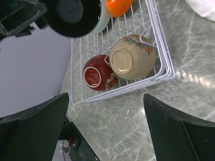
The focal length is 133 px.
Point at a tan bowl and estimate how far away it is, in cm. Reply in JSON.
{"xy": [132, 60], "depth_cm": 28.0}
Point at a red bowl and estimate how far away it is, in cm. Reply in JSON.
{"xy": [99, 77], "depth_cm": 35.8}
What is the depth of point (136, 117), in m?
0.367
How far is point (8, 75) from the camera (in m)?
0.651
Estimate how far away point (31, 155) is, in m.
0.083
